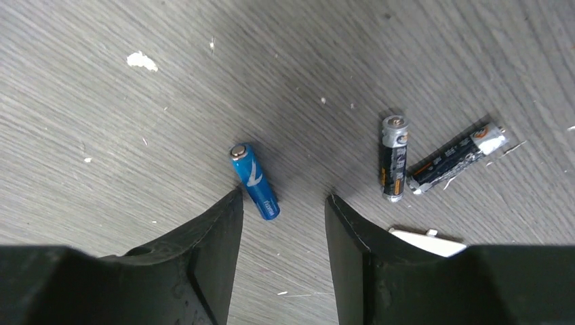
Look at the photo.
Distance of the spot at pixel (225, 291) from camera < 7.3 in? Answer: yep
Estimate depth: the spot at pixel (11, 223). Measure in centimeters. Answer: 17.1 cm
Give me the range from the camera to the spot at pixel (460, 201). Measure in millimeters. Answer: 150 mm
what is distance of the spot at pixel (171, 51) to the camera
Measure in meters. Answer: 0.102 m
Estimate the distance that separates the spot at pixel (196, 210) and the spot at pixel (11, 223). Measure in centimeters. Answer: 11.4 cm
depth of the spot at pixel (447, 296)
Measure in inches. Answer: 1.6 in
